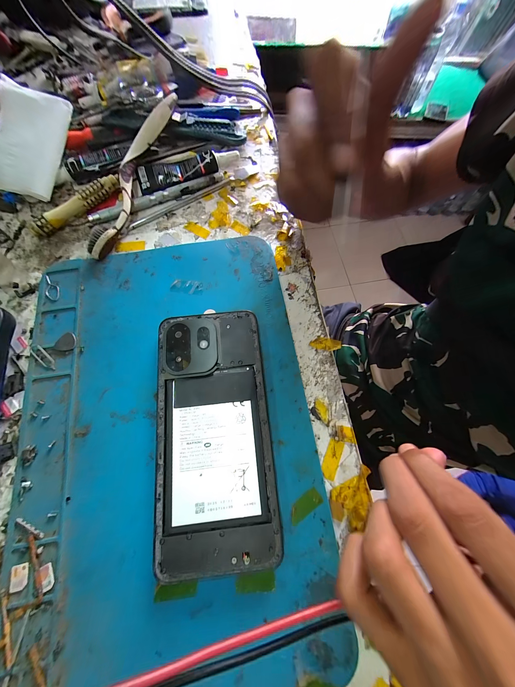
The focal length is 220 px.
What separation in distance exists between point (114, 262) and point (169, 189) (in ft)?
0.29

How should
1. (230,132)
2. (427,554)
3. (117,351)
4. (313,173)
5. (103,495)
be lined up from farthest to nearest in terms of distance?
(230,132) > (117,351) > (103,495) > (313,173) > (427,554)

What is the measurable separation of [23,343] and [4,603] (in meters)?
0.16

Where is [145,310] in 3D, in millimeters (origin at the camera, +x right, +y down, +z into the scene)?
(-92, -27, 181)

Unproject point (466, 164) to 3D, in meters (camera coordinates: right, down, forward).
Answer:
(0.209, -0.179, 0.220)

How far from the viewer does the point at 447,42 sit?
0.75 meters

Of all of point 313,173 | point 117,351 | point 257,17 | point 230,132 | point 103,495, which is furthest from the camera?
point 257,17

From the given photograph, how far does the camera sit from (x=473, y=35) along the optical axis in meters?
1.00

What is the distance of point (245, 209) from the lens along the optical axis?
0.699 feet

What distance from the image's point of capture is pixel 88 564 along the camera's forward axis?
132mm

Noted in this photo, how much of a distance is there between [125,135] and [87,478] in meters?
0.32

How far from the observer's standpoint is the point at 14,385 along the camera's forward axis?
160mm

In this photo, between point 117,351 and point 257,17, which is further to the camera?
point 257,17

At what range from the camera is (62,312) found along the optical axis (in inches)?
7.04

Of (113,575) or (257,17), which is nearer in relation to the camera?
(113,575)

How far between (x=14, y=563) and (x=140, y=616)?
0.08 m

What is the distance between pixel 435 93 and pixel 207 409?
163.2 centimetres

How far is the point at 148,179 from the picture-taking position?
0.21 metres

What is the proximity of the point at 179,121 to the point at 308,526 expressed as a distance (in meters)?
0.38

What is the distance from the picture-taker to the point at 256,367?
15.9cm

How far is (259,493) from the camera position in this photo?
0.444ft

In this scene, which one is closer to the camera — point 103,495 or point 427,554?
point 427,554

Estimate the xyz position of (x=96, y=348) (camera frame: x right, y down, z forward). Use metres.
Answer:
(-0.125, 0.004, 0.170)
